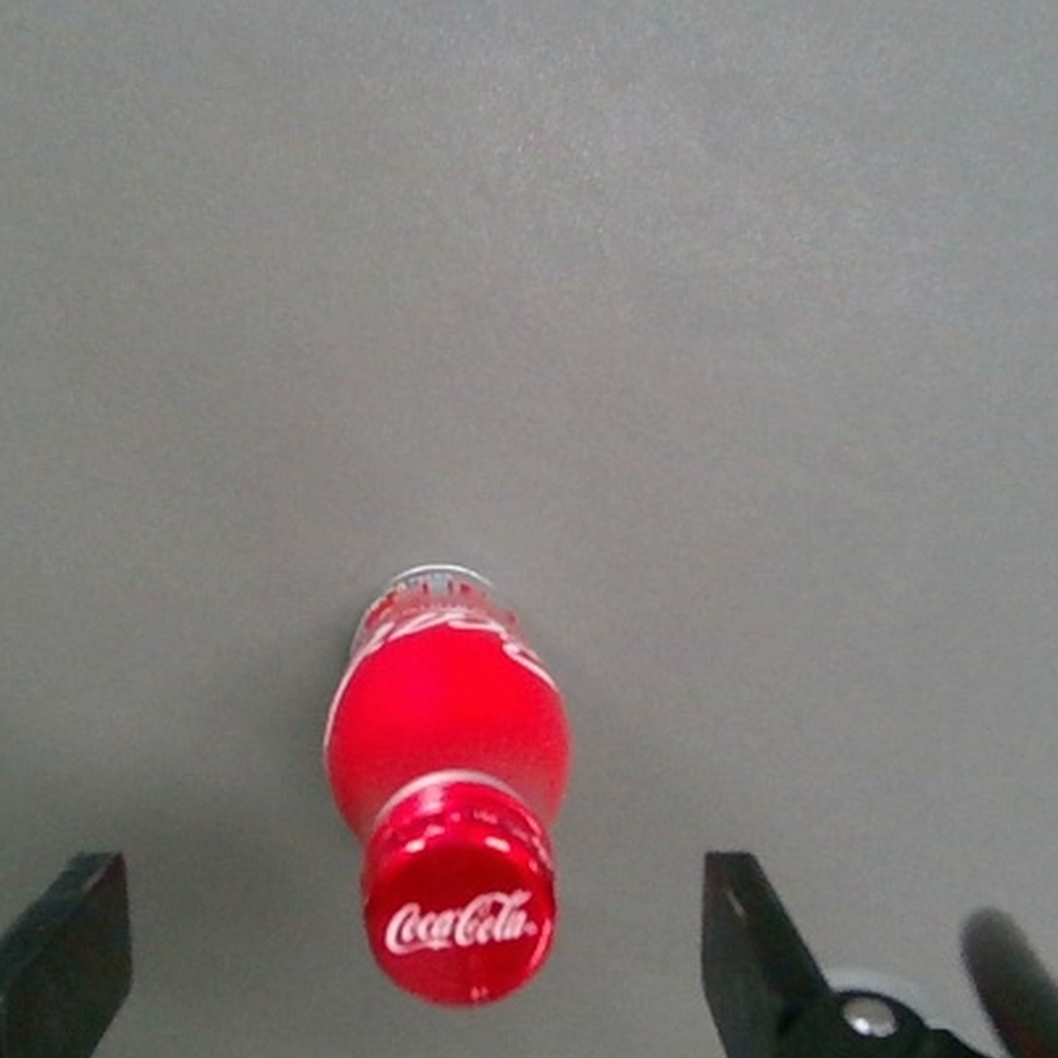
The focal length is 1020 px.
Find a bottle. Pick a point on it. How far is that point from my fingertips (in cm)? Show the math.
Where the fingertips would meet: at (403, 873), depth ≈ 15.5 cm
Bottle: at (446, 722), depth ≈ 18.8 cm
Forward = object depth - fingertip depth = 18.8 - 15.5 = 3.3 cm
Right of the fingertips ≈ 0.6 cm
Down from the fingertips ≈ -1.7 cm
Distance = sqrt(forward^2 + right^2 + down^2) = sqrt(3.3^2 + 0.6^2 + (-1.7)^2) = 3.8 cm
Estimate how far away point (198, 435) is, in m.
0.315
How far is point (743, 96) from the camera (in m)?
0.318
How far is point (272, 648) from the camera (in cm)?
32.1
